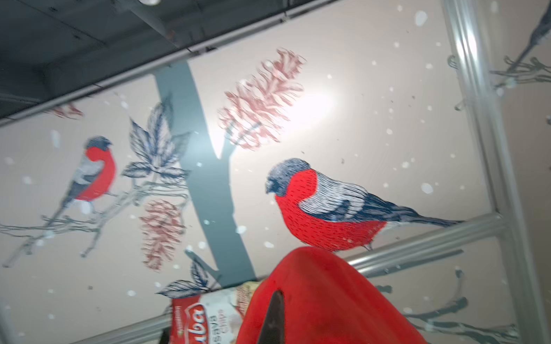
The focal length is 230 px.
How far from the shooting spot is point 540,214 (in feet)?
1.41

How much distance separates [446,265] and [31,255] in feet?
3.28

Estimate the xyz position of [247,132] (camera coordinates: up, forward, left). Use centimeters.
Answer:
(8.6, 55.3, 6.4)

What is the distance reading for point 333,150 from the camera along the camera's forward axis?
538 mm

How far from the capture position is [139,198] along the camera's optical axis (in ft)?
1.92

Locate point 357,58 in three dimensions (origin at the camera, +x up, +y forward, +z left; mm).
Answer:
(237, 509, -184)

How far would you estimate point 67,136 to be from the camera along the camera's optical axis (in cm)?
57.4

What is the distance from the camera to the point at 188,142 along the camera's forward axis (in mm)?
566

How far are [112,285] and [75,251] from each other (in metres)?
0.12

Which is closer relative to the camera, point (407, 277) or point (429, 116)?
point (429, 116)

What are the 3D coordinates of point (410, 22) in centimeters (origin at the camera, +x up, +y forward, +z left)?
(30.2, 48.7, -29.3)

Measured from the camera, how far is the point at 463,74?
48.0 cm

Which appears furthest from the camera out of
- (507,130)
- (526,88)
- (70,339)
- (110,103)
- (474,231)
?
(70,339)

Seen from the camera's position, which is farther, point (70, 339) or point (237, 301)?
point (70, 339)

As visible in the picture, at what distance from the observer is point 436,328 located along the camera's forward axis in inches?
22.17

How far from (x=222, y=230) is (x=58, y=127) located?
1.454 ft

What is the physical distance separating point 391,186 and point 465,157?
0.565 feet

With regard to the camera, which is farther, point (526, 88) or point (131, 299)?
point (131, 299)

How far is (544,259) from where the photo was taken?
1.471ft

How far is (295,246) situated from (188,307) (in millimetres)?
259

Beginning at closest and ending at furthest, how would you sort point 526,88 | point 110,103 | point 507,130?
point 526,88 < point 507,130 < point 110,103

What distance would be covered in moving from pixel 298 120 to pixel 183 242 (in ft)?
1.29

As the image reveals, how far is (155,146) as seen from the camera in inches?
22.50
